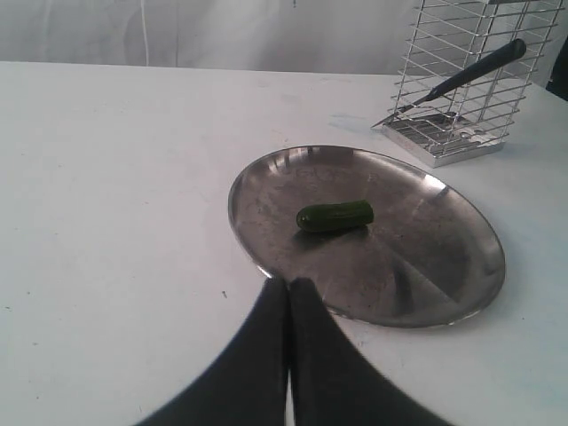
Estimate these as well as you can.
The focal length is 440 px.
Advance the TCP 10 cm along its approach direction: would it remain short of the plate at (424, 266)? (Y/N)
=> Y.
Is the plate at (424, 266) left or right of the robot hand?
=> Right.
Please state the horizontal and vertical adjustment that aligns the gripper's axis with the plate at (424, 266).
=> Right by 12.4 cm, then down by 12.6 cm.
